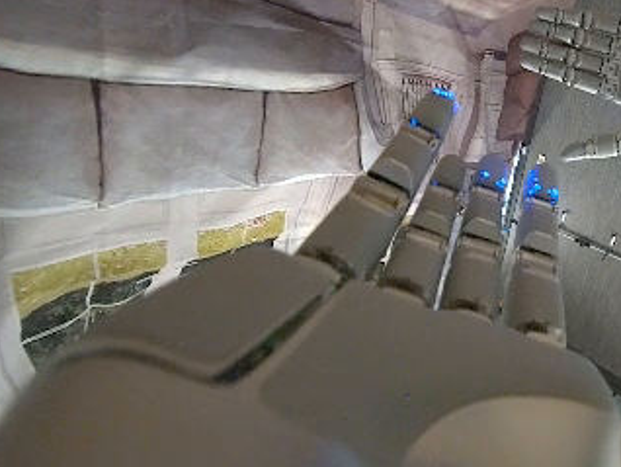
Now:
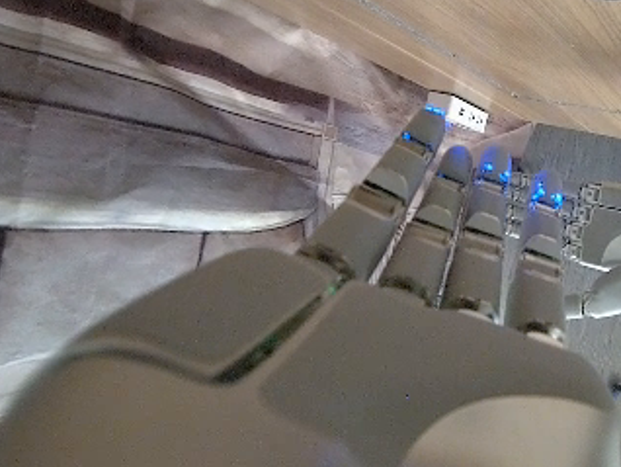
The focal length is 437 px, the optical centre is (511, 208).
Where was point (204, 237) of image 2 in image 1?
[264, 96]
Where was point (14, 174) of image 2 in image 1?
[94, 30]
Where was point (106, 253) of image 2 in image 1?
[183, 108]
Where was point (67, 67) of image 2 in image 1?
out of view
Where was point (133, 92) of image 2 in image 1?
out of view
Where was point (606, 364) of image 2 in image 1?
out of view
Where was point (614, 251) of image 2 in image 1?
out of view
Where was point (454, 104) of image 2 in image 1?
out of view
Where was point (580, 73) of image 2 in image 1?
out of view
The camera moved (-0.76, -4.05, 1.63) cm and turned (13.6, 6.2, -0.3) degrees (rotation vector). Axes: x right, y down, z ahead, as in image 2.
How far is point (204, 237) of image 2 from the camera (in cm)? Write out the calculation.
Match in image 1: (264, 96)
Lens distortion: small, but non-square pixels can throw off triangulation
Depth ≈ 60.6 cm
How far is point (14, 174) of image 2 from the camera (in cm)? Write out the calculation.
Match in image 1: (94, 30)
Lens distortion: small, but non-square pixels can throw off triangulation
Depth ≈ 44.3 cm
